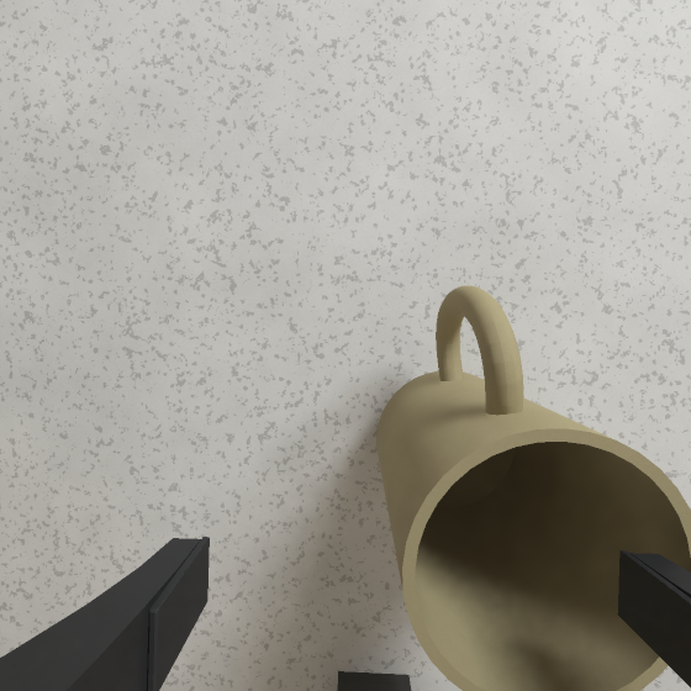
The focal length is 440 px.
[request] Camera distance of the spot at pixel x=209, y=348? Report lengths in inches. A rough figure will do. Spell it out.
[reply] eight inches
[request] If I'm looking through this camera, how far away is the mug at x=517, y=522? Report lengths in inches. A rough figure will do. Spell it out.
[reply] seven inches
[request] Tell me how far into the scene the spot at pixel x=273, y=323 sits, measured from the camera. Report lengths in inches. A rough figure will do. Spell it out.
[reply] eight inches
[request] Please report the distance between the lens and the spot at pixel x=37, y=611. Report lengths in inches. A rough figure will do. Spell it out.
[reply] nine inches
[request] How far is the spot at pixel x=19, y=531 from where the picture was taken? Report lengths in inches. A rough figure will do. Spell it out.
[reply] nine inches
[request] What's the distance to the spot at pixel x=99, y=501 from the camera position? Report lengths in inches. A rough figure will do. Spell it out.
[reply] nine inches
[request] From the camera, how far is the spot at pixel x=283, y=239? Report lengths in inches. A rough figure will do. Spell it out.
[reply] eight inches
